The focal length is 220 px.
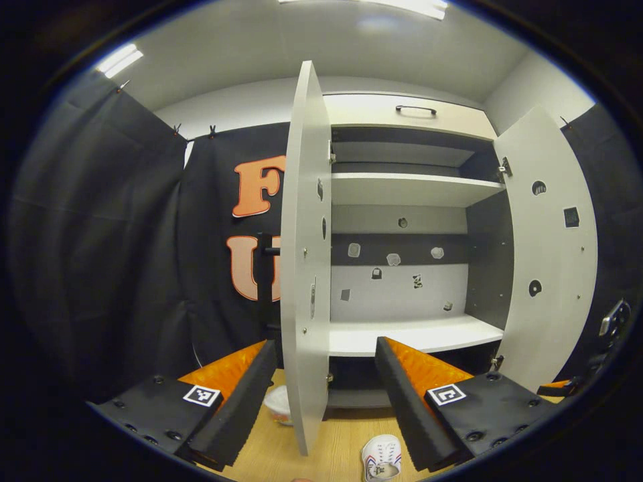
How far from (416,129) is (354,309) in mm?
674

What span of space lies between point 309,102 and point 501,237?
60.3 centimetres

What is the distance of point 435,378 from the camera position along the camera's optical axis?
0.08m

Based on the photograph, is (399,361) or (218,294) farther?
(218,294)

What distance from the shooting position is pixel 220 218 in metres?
0.95

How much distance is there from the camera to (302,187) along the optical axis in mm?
231

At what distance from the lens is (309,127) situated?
0.27m

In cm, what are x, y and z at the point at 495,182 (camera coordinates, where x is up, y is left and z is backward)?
(20.2, -51.6, -45.8)

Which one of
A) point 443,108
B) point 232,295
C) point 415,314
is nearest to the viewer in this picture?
point 443,108

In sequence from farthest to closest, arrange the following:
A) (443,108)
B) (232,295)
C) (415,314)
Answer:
(232,295)
(415,314)
(443,108)

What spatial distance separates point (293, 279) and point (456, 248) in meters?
0.67

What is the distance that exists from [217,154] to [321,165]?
1.00 meters

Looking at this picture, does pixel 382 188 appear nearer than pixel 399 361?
No

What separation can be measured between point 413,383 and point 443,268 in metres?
0.68

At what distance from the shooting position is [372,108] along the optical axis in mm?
508

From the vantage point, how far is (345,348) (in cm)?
43.2

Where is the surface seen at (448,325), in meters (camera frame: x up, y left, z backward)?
(-0.287, -0.382, -0.517)

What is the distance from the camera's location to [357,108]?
517 millimetres

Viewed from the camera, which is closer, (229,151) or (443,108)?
(443,108)

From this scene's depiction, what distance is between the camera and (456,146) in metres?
0.53

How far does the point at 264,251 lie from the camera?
0.23 metres

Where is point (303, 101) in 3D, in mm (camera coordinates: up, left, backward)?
(230, 27, -248)

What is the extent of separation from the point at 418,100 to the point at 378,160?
0.31 meters
